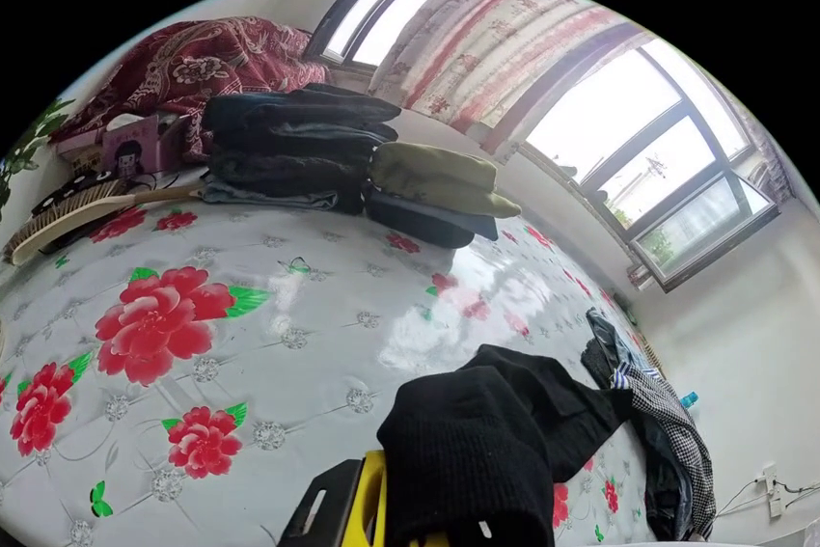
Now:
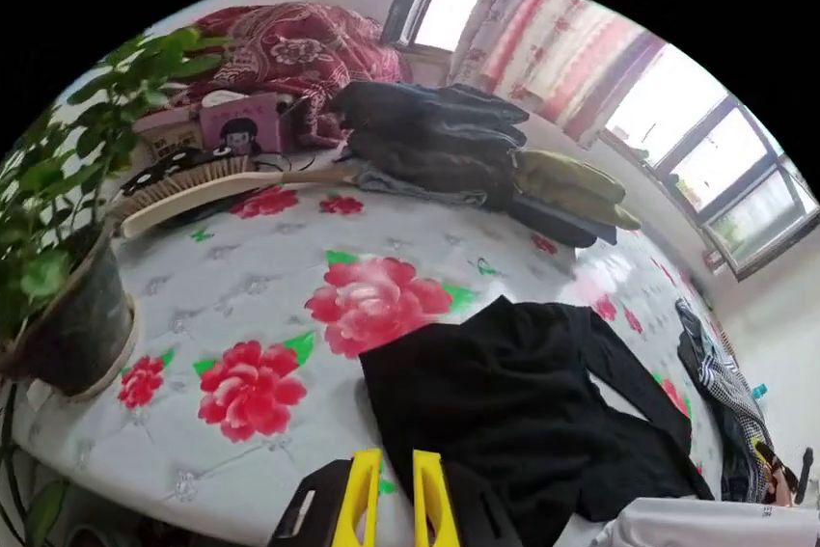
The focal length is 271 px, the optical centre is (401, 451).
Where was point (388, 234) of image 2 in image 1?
[201, 244]
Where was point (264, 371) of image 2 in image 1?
[51, 391]
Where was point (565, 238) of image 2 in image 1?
[432, 236]
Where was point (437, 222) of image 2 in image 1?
[265, 226]
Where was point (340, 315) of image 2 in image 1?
[116, 332]
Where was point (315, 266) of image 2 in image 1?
[119, 285]
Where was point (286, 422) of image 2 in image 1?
[51, 439]
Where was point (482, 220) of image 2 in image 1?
[327, 222]
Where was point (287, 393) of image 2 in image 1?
[58, 412]
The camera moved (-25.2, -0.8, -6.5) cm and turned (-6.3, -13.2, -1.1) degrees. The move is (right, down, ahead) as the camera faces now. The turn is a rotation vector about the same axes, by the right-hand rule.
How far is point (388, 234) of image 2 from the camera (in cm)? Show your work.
Same point in image 1: (201, 244)
Lens distortion: too large to triangulate
Depth ≈ 41.7 cm
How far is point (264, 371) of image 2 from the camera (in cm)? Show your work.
Same point in image 1: (51, 391)
Lens distortion: too large to triangulate
Depth ≈ 32.0 cm
